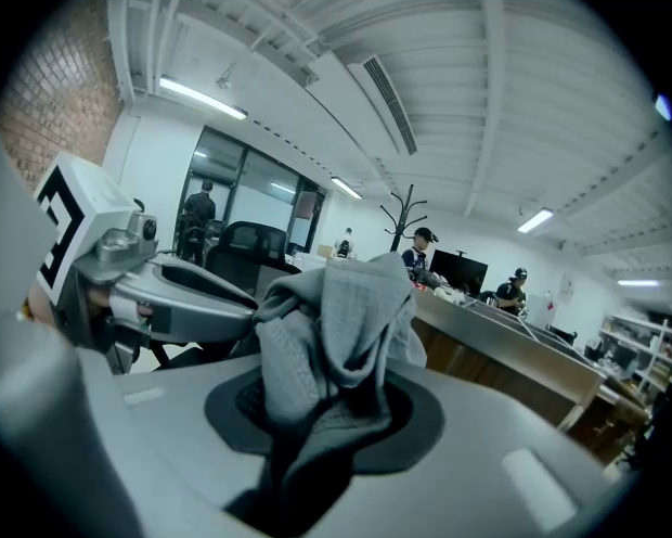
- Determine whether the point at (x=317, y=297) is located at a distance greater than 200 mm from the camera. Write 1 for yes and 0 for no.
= 0
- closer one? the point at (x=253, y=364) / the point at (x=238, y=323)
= point at (x=253, y=364)
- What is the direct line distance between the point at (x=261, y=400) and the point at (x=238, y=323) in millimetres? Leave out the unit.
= 48
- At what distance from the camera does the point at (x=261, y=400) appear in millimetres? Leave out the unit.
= 69
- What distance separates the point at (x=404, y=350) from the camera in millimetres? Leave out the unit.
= 93
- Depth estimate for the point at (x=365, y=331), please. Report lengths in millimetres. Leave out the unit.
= 82
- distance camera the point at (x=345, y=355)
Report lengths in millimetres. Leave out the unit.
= 78
